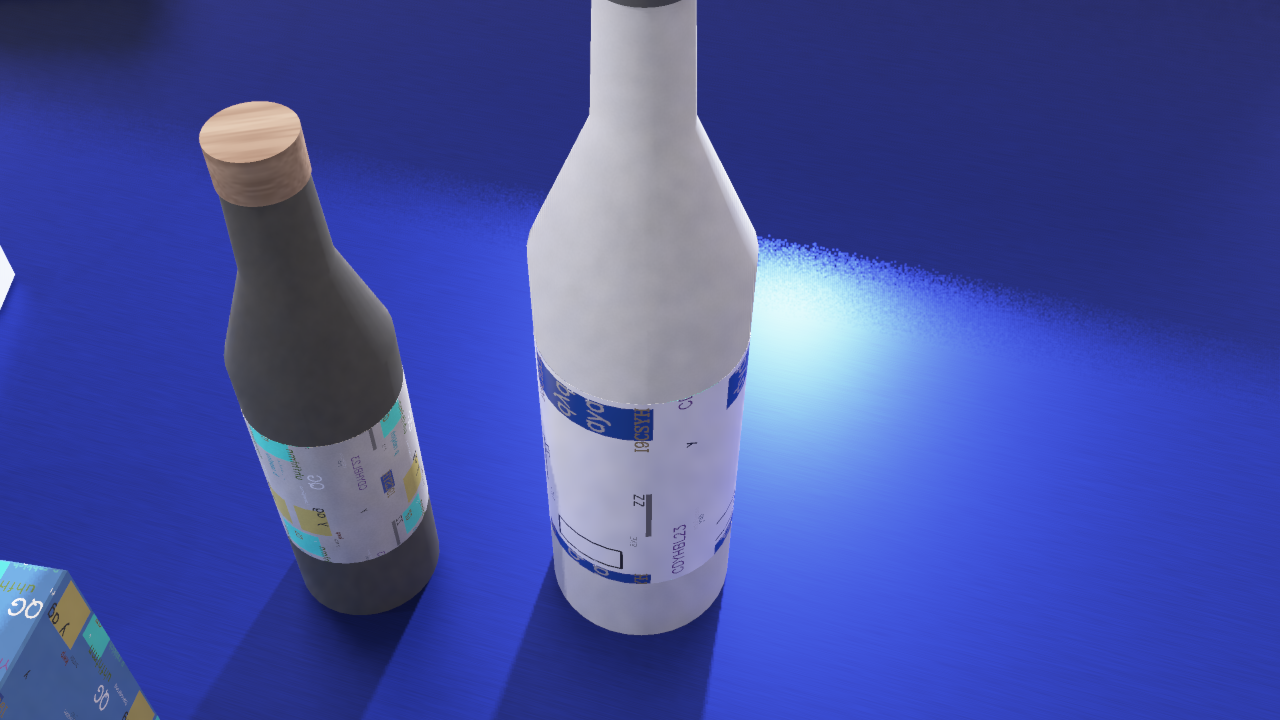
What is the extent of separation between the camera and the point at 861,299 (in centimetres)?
65.6

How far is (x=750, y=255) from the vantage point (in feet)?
1.312

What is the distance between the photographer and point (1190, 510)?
566 millimetres

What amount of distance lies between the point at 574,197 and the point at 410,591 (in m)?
0.226

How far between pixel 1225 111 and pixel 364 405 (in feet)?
1.915

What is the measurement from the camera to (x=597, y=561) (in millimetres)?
489

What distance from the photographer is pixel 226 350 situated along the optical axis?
0.436 meters

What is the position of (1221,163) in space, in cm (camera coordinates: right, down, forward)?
(34.0, -11.5, 73.1)

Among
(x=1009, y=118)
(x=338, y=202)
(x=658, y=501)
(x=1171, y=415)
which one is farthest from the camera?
(x=1009, y=118)

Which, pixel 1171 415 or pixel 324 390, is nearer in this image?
pixel 324 390

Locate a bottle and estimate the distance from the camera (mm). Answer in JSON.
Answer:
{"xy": [318, 374], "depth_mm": 422}

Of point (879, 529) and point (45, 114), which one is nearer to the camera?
point (879, 529)

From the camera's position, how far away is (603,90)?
0.352 m

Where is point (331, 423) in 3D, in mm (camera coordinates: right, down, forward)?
(-108, 22, 436)

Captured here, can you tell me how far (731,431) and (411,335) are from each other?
242 millimetres

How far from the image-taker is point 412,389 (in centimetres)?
61.3

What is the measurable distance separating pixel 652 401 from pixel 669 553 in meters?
0.092

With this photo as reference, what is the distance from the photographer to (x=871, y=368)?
0.623 meters
